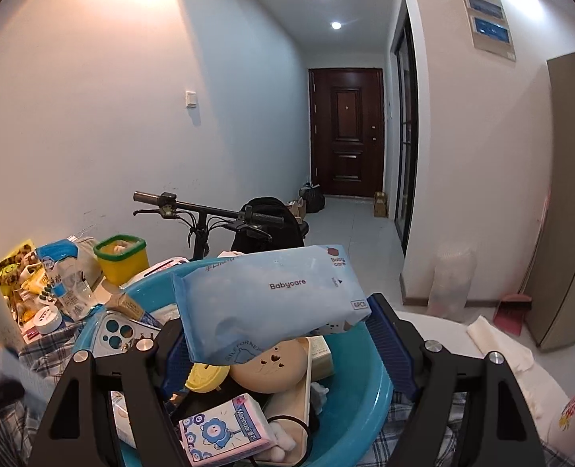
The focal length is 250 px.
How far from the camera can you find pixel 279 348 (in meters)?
0.23

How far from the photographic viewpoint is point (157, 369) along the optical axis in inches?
2.50

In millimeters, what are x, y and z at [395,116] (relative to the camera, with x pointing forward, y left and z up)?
(2521, -1319, 1416)

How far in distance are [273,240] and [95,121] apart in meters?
0.92

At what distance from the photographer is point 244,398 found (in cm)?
16.5

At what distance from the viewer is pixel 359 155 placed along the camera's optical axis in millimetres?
3609

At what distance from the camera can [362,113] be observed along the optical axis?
3.35 m

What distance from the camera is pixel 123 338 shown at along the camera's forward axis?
214 millimetres

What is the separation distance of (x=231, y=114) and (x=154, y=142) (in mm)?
751

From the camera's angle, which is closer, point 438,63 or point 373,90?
point 438,63

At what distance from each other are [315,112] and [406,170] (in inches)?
77.26

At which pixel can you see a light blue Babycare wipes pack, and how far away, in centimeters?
[268, 295], 8.9 centimeters

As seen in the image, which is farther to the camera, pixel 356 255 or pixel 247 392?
pixel 356 255

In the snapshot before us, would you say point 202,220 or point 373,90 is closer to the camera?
point 202,220

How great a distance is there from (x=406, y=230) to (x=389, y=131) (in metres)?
1.54

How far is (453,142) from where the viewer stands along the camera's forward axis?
1008 mm

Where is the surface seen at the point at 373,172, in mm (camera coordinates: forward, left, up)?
(3632, -1358, 961)

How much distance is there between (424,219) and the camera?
121.9 cm
